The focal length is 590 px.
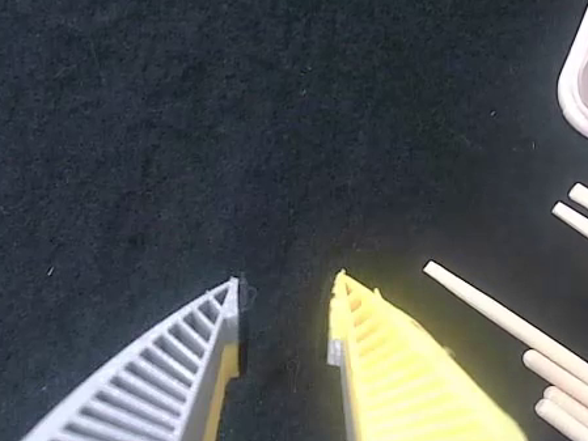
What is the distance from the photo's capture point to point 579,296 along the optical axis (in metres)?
0.19

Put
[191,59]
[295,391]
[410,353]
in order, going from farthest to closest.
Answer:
[191,59], [295,391], [410,353]

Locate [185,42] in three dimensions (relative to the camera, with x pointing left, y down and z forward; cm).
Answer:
(4.0, -6.5, 21.7)

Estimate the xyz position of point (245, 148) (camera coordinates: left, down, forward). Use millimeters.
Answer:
(17, -25, 205)

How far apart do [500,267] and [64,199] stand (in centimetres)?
14.6

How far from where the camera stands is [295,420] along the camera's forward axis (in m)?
0.18

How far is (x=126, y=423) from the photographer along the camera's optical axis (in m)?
0.09

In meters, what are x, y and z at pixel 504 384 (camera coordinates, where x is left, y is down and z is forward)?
(-0.064, 0.049, 0.181)

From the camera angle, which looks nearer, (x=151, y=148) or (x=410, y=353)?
(x=410, y=353)

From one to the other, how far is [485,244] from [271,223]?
7.0cm

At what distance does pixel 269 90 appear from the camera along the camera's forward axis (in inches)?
8.32

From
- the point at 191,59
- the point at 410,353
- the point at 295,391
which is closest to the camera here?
the point at 410,353

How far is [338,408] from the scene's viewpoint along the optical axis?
180 mm

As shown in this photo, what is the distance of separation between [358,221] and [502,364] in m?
0.06

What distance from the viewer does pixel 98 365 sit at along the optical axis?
0.602ft

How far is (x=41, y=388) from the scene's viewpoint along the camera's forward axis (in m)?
0.18

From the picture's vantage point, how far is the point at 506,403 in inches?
7.05

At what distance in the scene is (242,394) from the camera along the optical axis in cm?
18.2

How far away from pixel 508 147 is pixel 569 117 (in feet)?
0.08

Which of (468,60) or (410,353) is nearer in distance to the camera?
(410,353)

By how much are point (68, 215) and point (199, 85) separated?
0.208 ft

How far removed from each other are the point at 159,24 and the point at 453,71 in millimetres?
109
